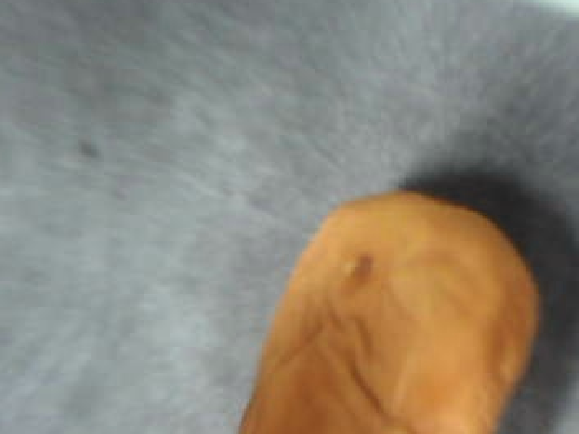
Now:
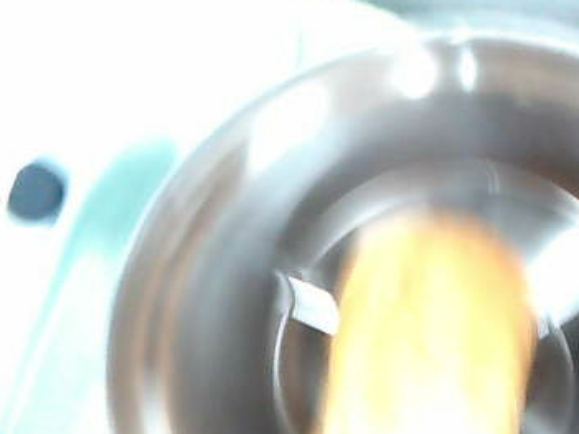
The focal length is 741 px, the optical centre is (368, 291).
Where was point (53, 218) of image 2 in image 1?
out of view
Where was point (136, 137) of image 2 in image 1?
out of view
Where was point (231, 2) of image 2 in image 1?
out of view
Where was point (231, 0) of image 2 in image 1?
out of view
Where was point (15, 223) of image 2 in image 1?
out of view
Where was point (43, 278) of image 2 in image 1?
out of view
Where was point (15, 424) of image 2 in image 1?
out of view
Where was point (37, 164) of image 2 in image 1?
out of view
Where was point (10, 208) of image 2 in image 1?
out of view
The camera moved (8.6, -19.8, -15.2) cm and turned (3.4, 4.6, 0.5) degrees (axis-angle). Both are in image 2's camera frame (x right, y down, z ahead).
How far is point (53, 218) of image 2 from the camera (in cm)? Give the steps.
Same point in image 1: out of view, so can't triangulate
Depth by eye ≈ 18.5 cm
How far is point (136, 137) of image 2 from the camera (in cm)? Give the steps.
Same point in image 1: out of view, so can't triangulate
Depth by eye ≈ 18.9 cm
